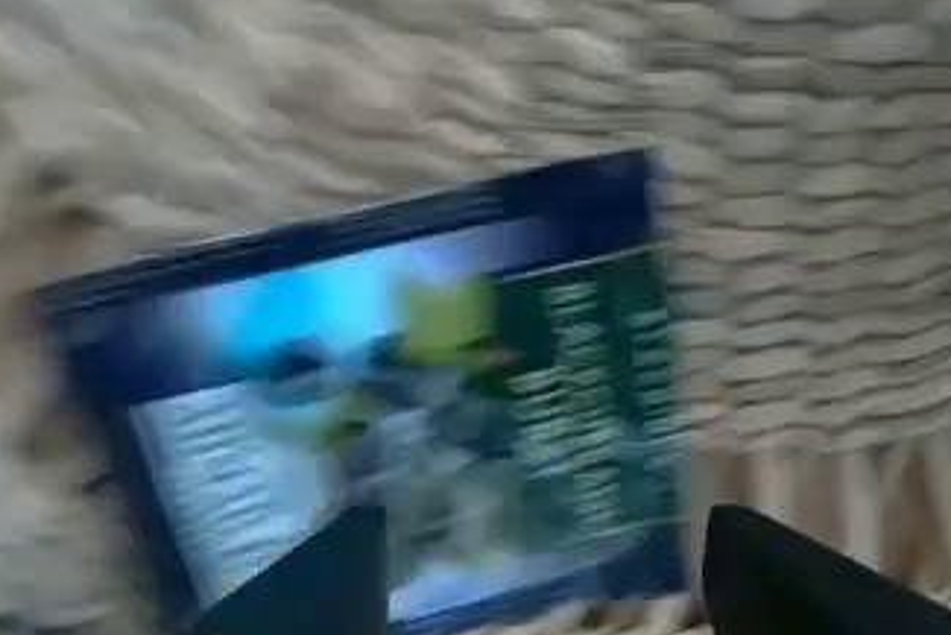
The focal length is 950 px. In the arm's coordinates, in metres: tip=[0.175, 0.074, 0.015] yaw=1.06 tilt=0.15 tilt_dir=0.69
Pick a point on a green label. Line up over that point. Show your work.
Green label: pixel (402, 408)
Going straight down, the gripper lands at: (522, 441)
Offset right in the image ≈ -0.016 m
Offset up in the image ≈ 0.007 m
Image right, in the arm's axes = (cos(yaw), sin(yaw)) = (cos(1.06), sin(1.06)) = (0.489, 0.872)
Image up, in the arm's axes = (-sin(yaw), cos(yaw)) = (-0.872, 0.489)
Move = offset right * image right + offset up * image up = -0.016 * (0.489, 0.872) + 0.007 * (-0.872, 0.489) = (-0.014, -0.011) m
New position = tip + move = (0.175, 0.074) + (-0.014, -0.011) = (0.161, 0.063) m
Length of the move = sqrt((-0.014)^2 + (-0.011)^2) = 0.018 m
Already lined up (within 0.02 m)? 0.018 < 0.02, so yes
